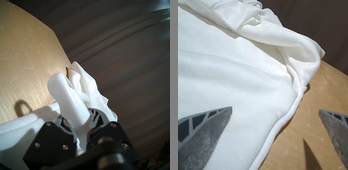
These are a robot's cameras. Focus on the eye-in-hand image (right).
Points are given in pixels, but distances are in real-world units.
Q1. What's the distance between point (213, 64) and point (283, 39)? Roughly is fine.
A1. 126 mm

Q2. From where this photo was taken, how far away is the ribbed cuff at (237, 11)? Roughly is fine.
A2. 247 mm

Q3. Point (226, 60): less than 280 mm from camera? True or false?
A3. true

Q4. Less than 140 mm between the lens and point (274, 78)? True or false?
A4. false

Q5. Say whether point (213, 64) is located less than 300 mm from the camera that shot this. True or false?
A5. true

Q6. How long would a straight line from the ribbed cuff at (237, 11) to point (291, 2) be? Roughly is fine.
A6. 757 mm

